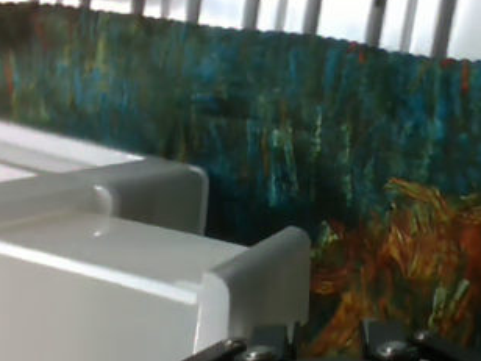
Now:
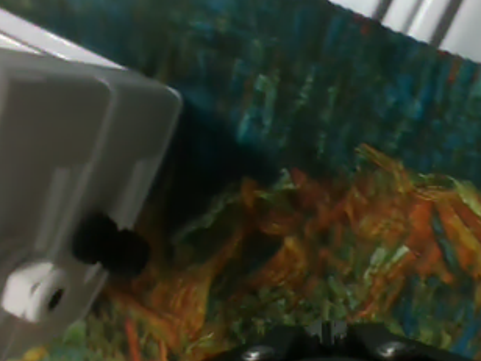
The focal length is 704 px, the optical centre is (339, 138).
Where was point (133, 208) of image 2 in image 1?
hidden
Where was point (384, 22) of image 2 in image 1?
[381, 43]
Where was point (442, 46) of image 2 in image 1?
[447, 53]
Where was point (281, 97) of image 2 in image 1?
[298, 148]
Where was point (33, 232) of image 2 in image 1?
hidden
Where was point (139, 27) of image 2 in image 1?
[146, 112]
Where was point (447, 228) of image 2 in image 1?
out of view
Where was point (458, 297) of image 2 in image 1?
out of view
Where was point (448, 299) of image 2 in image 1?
out of view
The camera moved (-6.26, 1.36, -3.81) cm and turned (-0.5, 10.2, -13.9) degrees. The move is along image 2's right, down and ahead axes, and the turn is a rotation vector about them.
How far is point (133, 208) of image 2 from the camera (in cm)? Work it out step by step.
Same point in image 1: hidden, so can't triangulate
Depth by eye ≈ 44.8 cm
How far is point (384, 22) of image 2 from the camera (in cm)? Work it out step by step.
Same point in image 1: (381, 43)
Lens distortion: small
With the camera's turn undone = (381, 43) rotated by (0.5, -10.2, 13.9) degrees = (279, 34)
Shift in x = 279 − 384 = -105 px
Pixels from centre = 279 − 339 = -60 px
Depth = (focal length × move right − pixels from centre × move ahead) / shift = (704 × (-6.26) − (-60) × (-3.81)) / (-105) = (-4407.04 − 228.6) / (-105) = -4635.64 / (-105) = 44.1 cm
